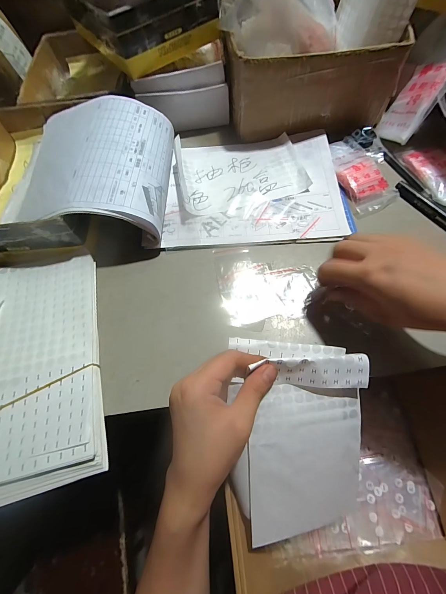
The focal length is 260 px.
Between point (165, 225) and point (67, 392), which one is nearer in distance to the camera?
point (67, 392)

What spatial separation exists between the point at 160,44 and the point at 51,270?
14.86 inches

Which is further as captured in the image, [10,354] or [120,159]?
[120,159]

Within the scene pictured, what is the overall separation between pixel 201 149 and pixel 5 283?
357 mm

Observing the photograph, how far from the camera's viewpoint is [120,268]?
1.181 ft

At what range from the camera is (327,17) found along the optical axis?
1.196ft

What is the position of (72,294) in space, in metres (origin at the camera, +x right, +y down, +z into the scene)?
(-0.187, -0.005, 0.335)

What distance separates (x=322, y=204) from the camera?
0.382 metres

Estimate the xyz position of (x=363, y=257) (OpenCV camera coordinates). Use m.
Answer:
(0.131, -0.037, 0.240)

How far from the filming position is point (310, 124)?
1.438 feet

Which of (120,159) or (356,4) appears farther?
(356,4)

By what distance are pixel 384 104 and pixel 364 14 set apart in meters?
0.125

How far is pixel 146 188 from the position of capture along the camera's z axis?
0.337m

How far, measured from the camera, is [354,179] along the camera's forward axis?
0.376 meters

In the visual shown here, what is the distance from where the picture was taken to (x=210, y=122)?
0.480 meters

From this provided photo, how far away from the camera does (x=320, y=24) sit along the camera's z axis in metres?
0.367

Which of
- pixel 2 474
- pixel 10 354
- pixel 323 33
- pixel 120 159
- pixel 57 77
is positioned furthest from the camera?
pixel 57 77

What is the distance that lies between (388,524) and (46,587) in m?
0.568

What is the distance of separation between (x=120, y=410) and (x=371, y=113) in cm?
57.6

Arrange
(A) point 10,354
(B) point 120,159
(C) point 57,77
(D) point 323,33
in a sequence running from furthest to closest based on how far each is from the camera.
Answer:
(C) point 57,77 > (D) point 323,33 > (B) point 120,159 > (A) point 10,354

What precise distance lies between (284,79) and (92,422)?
49.6 centimetres

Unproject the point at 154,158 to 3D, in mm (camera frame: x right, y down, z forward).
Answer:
(-95, -195, 364)

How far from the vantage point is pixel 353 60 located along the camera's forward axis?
0.350m
